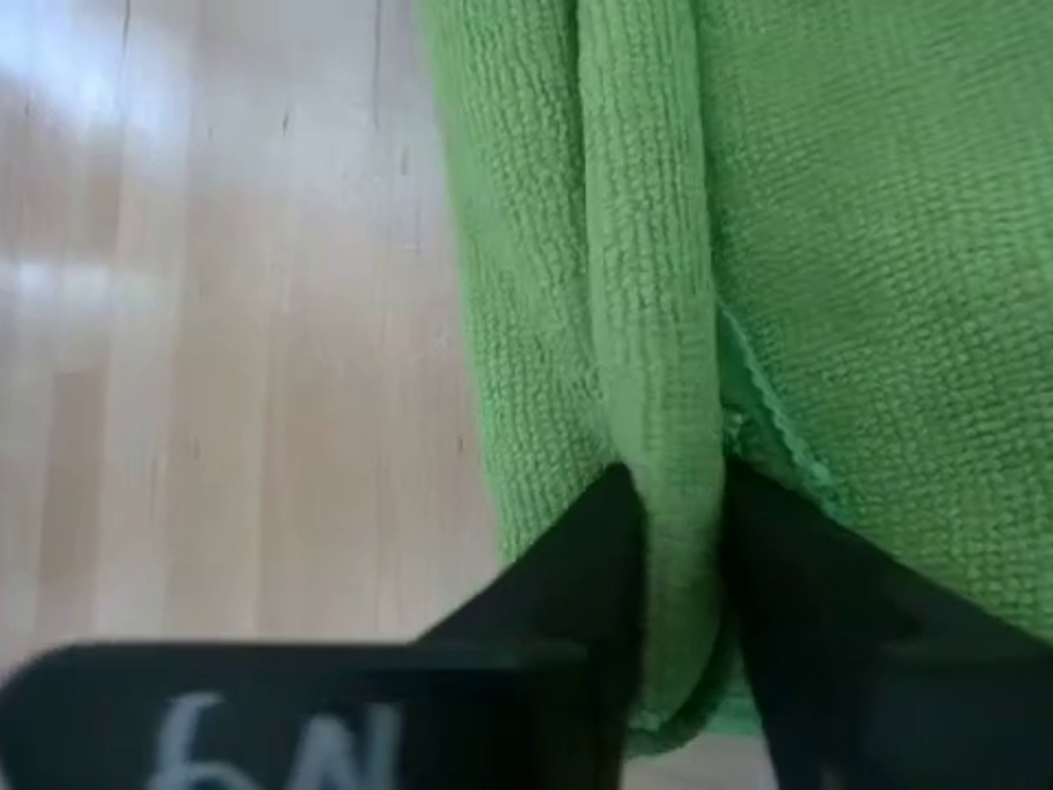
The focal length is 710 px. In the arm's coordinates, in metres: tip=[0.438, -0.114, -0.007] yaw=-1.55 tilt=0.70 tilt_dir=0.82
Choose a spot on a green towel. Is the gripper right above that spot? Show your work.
Green towel: at (659, 418)
Spot straight below the gripper: (671, 517)
Error right in the image ≈ 0.003 m
Error up in the image ≈ 0.015 m
Image right, in the arm's axes = (cos(yaw), sin(yaw)) = (cos(-1.55), sin(-1.55)) = (0.021, -1.000)
Image up, in the arm's axes = (-sin(yaw), cos(yaw)) = (1.000, 0.021)
Move = error right * image right + error up * image up = 0.003 * (0.021, -1.000) + 0.015 * (1.000, 0.021) = (0.015, -0.003) m
Goal = tip + move = (0.438, -0.114) + (0.015, -0.003) = (0.453, -0.117) m
Distance to move = sqrt(0.015^2 + (-0.003)^2) = 0.015 m
Lined up (within 0.02 m)? 0.015 < 0.02, so yes
